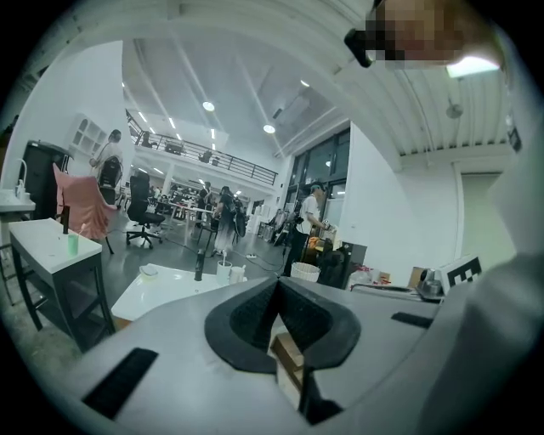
[request] If I drew a straight line from the point at pixel (223,272) to the spot at (258,261), how long would it be?
[reply] 2.07 m
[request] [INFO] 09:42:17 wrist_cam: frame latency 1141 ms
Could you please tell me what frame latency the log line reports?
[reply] The log line reports a frame latency of 1141 ms.
[request] Is it more than 1 m from the camera to the point at pixel (223,272)? Answer yes or no.
[reply] no
[request] closer one? the spot at (312,255) / the spot at (229,234)
[reply] the spot at (229,234)
[request] Camera-to-spot at (258,261) range?
[reply] 2.60 m
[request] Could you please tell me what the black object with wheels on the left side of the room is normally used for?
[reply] It is an office chair, normally used for sitting at a desk.
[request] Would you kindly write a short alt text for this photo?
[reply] A fisheye view from a gripper over a grey surface, looking out into a busy, high-ceilinged workspace.
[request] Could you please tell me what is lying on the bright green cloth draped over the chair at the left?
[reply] The cloth is pink, not green.
